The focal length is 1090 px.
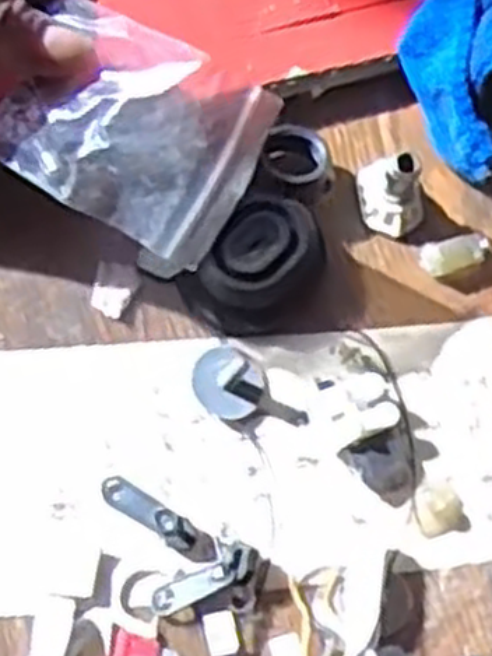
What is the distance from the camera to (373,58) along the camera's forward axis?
393 millimetres

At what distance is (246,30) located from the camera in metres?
0.39

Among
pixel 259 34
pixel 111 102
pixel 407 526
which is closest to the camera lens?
pixel 111 102

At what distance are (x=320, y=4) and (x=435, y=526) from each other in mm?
187

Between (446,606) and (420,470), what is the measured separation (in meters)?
0.04

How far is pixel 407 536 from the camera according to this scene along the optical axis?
0.35m

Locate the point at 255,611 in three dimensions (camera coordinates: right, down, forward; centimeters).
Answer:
(0.2, 8.5, 34.0)

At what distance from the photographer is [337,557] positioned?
349mm

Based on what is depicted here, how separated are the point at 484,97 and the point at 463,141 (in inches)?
0.68

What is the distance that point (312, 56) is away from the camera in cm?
38.9

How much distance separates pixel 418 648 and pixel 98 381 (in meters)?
0.13

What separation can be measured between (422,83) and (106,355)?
146 millimetres

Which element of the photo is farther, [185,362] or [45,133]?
[185,362]

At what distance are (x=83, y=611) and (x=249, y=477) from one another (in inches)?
2.59

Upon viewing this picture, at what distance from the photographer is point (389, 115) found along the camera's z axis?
1.317ft

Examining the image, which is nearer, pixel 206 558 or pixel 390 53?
pixel 206 558

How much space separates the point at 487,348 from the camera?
1.233 ft

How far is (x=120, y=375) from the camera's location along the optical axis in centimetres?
35.6

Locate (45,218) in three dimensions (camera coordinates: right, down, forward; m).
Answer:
(-0.078, -0.042, 0.421)

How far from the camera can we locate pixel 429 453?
363 millimetres

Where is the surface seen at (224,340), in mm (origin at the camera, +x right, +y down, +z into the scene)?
(-7, 4, 364)

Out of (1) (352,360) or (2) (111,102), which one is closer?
(2) (111,102)

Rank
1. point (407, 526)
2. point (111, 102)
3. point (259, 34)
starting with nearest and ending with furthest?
1. point (111, 102)
2. point (407, 526)
3. point (259, 34)
